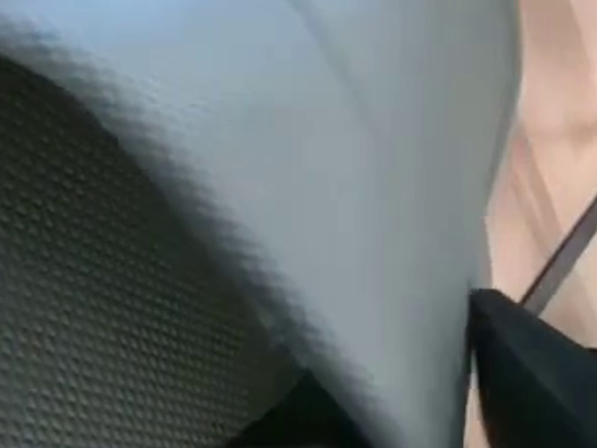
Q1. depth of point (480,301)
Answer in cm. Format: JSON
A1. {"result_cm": 9.7}

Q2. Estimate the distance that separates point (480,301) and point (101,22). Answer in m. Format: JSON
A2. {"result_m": 0.065}

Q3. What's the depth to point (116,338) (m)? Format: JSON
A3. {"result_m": 0.127}

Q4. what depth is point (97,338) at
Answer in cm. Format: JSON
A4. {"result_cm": 12.6}

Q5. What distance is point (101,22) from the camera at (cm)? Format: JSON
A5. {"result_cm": 6.8}

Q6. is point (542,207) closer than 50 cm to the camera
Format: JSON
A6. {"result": true}

